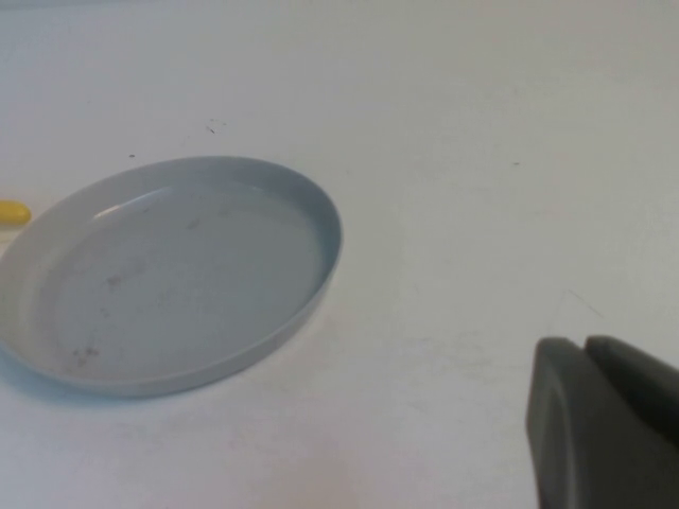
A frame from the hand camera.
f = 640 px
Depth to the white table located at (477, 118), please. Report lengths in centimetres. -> The camera is 48.2 centimetres from the white table located at (477, 118).
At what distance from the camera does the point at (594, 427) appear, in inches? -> Around 3.4 inches.
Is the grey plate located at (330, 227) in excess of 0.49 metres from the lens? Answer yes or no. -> no
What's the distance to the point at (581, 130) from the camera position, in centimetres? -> The camera is 45.3 centimetres from the point at (581, 130).
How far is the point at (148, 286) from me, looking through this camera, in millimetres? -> I'd say 357 millimetres.
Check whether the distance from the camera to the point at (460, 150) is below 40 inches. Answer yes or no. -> yes
